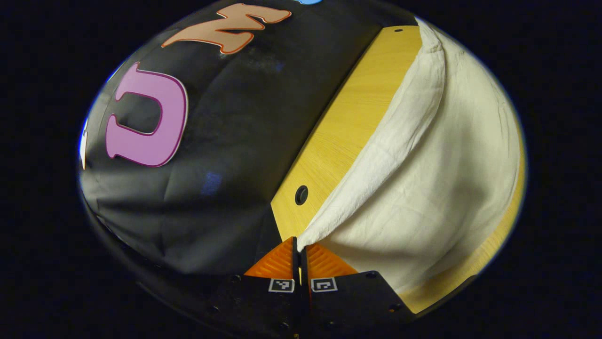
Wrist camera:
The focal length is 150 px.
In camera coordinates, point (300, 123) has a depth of 43.3 cm.
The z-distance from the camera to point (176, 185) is 32.3 cm.
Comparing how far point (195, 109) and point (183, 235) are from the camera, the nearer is point (195, 109).
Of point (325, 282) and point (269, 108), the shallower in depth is point (325, 282).
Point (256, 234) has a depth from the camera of 50.7 cm.
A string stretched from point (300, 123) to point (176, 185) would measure 42.9 cm.
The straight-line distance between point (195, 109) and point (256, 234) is 50.6 cm.
